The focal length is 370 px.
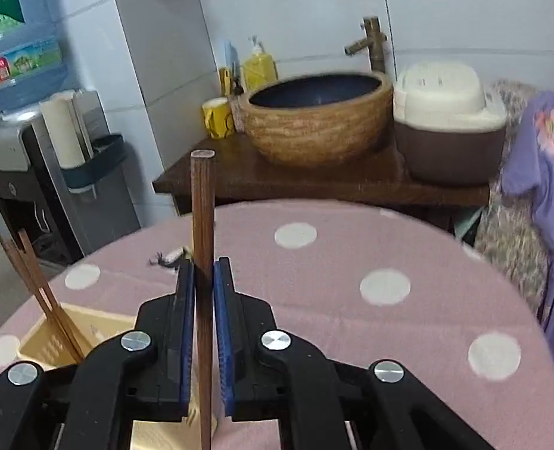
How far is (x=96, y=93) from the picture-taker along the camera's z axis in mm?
876

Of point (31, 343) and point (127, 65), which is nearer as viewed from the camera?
point (31, 343)

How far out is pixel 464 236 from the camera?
71.8 centimetres

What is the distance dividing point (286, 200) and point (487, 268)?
401 mm

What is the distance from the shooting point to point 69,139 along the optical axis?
718 mm

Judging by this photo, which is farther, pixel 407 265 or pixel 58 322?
pixel 407 265

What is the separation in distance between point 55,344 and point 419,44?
109.1 cm

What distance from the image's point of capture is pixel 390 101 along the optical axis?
76.9cm

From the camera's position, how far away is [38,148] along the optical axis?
0.715 metres

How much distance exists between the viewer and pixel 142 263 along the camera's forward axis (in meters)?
0.604

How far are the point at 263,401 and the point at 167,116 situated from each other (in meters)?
0.979

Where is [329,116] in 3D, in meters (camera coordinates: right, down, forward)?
(0.109, -0.211, 0.707)

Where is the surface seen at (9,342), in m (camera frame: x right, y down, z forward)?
(-0.407, 0.207, 0.448)

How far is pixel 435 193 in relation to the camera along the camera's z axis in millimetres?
667

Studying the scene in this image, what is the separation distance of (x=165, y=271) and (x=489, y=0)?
1078mm

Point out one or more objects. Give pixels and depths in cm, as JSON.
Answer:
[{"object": "caddy", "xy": [83, 340], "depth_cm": 30.9}, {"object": "woven basin", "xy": [316, 116], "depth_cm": 70.9}, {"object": "rice cooker", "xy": [450, 131], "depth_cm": 57.2}, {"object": "pink dotted table", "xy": [381, 286], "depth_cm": 49.0}]

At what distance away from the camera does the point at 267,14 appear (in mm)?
999

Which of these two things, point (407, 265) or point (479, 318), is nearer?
point (479, 318)
